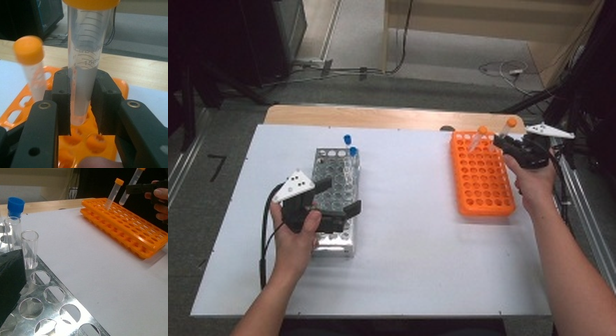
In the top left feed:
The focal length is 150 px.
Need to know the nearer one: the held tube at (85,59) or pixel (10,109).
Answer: The held tube at (85,59)
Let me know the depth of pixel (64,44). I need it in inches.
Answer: 64.3 in
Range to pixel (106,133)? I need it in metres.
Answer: 0.089 m
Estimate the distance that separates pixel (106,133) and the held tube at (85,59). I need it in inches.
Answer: 1.8 in
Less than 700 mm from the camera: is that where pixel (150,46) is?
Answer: No
